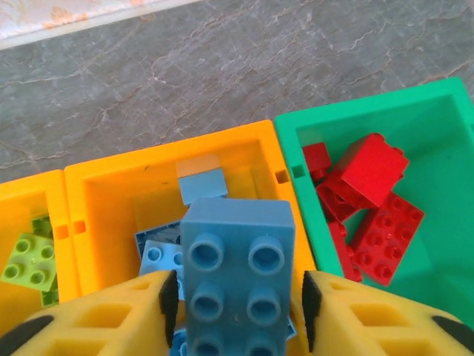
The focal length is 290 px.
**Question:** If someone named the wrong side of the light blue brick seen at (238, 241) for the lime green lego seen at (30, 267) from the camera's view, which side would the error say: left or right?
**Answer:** Right

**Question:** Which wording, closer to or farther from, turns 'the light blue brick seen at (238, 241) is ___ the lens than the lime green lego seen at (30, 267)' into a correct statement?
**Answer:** Closer to

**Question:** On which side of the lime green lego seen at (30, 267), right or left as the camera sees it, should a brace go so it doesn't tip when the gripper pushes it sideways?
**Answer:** Left

